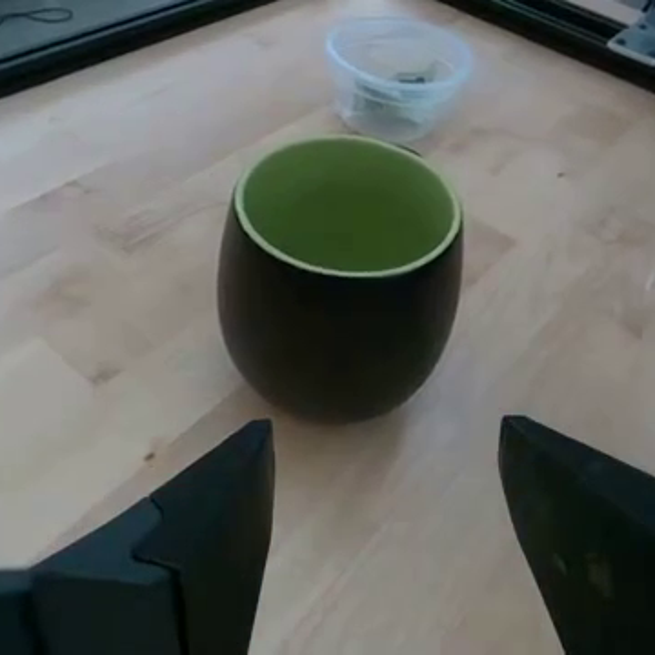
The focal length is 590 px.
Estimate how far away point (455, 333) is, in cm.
32.4
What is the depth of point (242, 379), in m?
0.29
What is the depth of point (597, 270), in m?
0.37
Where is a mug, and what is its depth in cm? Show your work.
Pixel: (342, 235)
Edge pixels: (340, 135), (340, 421)
Size in pixels = 421 - 135 = 286 px
Physical size ~ 11.9 cm
Depth = focal length * physical size / size in pixels = 590 * 11.9 / 286 = 24.5 cm
